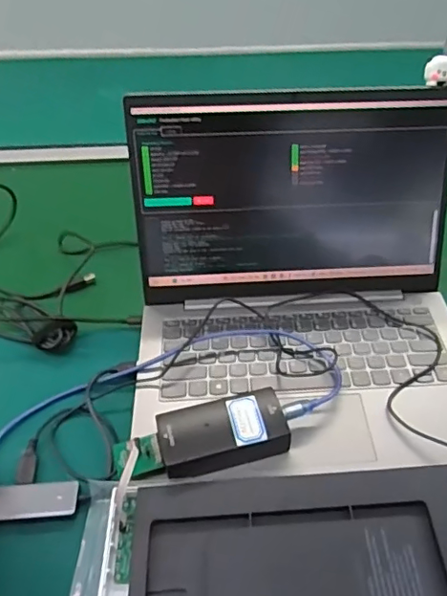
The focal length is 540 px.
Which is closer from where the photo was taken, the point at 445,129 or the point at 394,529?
the point at 394,529

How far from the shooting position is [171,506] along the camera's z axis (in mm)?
404

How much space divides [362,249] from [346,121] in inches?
5.11

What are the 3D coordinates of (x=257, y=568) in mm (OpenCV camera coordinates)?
(23, 189, 365)

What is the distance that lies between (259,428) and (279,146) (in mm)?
282

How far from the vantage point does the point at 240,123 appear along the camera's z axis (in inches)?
21.32

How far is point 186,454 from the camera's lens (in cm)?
42.1

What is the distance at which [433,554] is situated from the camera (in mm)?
365

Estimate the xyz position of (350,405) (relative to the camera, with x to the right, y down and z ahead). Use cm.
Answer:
(11.6, 9.8, 48.5)

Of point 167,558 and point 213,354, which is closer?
point 167,558

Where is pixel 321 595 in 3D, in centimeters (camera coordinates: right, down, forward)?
(6.6, 20.1, 35.0)

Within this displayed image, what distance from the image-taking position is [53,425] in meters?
0.49

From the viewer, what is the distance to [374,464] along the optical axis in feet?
1.42

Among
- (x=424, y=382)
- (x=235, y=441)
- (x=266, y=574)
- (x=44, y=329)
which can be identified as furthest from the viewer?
(x=44, y=329)

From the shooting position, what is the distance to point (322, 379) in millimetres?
502

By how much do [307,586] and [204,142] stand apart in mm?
405

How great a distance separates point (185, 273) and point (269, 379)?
6.10 inches

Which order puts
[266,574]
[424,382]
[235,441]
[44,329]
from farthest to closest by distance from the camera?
[44,329] > [424,382] > [235,441] > [266,574]

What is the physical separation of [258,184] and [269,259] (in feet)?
0.26

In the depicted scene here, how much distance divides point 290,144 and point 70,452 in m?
0.36

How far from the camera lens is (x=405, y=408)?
0.47 meters

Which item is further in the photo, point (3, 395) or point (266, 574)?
point (3, 395)

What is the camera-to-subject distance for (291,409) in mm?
452
